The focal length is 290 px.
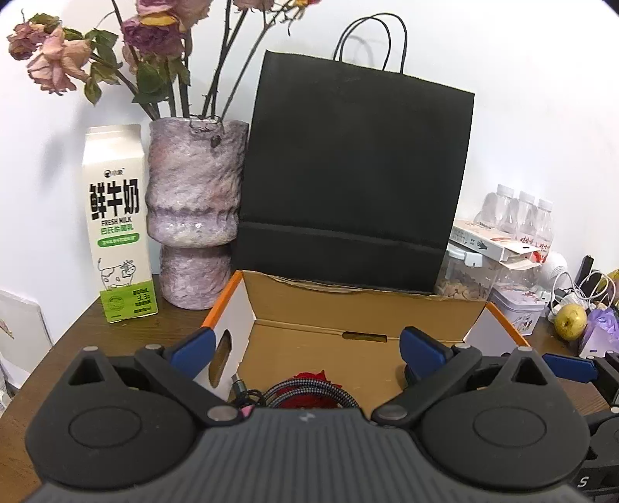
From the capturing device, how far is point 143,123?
360mm

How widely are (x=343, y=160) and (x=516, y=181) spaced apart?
36.5 centimetres

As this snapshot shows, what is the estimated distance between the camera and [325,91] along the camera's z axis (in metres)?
0.271

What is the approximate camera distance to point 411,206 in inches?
12.28

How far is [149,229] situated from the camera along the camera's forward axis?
11.75 inches

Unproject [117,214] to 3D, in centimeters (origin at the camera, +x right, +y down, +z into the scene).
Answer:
(-20.4, -4.6, 25.8)

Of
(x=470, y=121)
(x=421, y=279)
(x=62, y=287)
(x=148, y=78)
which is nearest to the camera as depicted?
(x=148, y=78)

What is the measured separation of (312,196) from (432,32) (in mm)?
347

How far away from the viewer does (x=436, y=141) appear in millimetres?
282

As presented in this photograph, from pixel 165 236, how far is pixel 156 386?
0.259 metres

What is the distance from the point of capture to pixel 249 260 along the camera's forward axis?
0.329 meters

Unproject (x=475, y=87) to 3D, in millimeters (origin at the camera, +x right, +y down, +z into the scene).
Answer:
(275, -281, 355)

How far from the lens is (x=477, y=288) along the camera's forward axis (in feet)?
1.197

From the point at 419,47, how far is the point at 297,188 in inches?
12.22

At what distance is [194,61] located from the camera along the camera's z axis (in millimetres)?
331

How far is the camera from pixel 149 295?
1.031 feet

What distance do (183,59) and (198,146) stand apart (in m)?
0.097

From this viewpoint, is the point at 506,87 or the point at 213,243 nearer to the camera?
the point at 213,243

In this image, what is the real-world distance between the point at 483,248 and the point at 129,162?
16.98 inches

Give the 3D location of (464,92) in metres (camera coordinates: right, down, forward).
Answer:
(0.179, -0.189, 0.255)

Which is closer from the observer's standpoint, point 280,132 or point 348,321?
point 280,132

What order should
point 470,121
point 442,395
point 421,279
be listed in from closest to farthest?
1. point 442,395
2. point 470,121
3. point 421,279

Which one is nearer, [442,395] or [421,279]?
[442,395]
